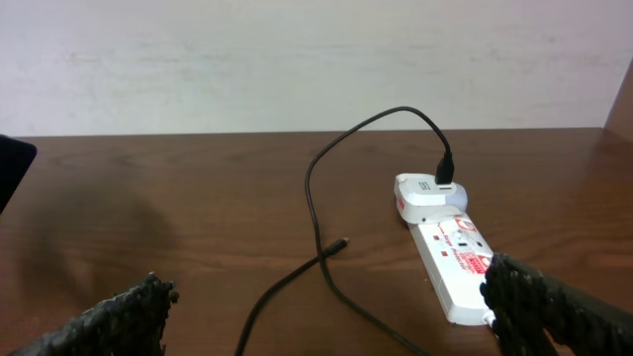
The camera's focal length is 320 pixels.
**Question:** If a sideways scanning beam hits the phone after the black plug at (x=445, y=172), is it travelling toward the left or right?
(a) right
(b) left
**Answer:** b

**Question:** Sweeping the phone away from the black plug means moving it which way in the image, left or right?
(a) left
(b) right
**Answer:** a

